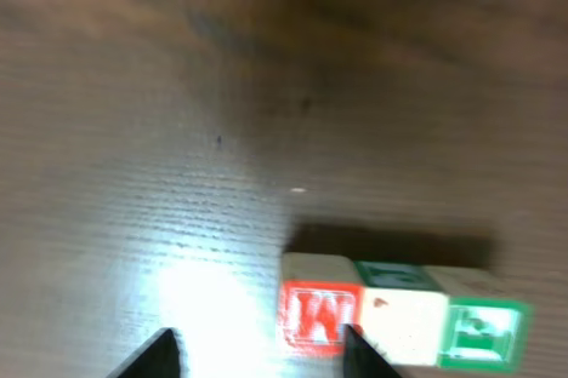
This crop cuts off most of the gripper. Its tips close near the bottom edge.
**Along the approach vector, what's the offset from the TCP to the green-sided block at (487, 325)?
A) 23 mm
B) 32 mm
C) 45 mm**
C

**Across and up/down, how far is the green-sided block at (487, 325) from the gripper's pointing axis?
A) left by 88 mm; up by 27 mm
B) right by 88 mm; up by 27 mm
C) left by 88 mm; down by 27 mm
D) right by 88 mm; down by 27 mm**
D

